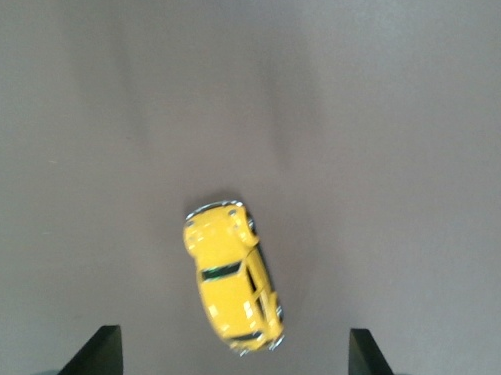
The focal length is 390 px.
Distance the end effector must still advance to draw level with the car?
Around 8.6 centimetres to go.
How far must the arm move sideways so the gripper is aligned with the car?
Roughly 0.9 centimetres left for the car.
